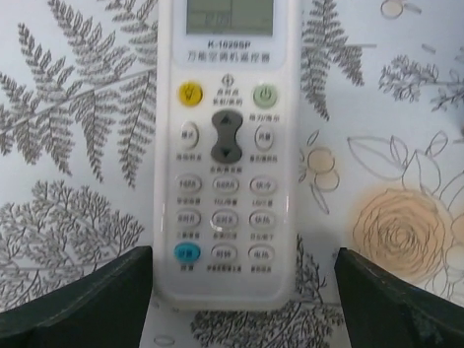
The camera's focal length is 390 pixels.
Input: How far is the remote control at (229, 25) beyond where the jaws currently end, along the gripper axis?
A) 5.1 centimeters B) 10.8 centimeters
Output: A)
